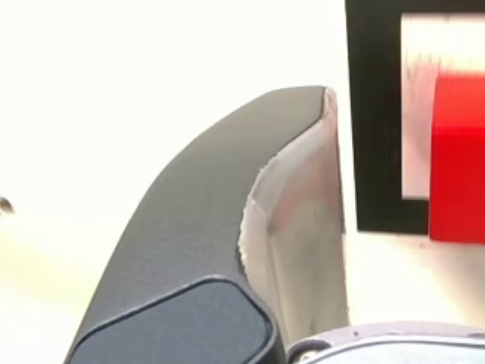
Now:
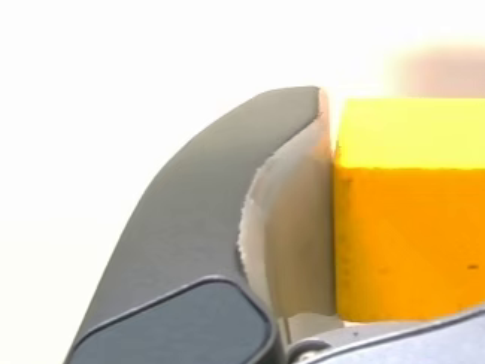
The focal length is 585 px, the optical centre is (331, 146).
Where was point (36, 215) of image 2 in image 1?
out of view
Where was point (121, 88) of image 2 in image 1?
out of view
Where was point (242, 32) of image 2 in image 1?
out of view
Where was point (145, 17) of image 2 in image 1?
out of view
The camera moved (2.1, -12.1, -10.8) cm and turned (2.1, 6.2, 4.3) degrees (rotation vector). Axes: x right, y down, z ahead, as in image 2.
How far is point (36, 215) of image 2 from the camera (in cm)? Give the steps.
Same point in image 1: out of view, so can't triangulate
Depth by eye: about 28.1 cm
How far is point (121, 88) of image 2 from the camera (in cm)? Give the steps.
Same point in image 1: out of view, so can't triangulate
Depth by eye: about 24.6 cm
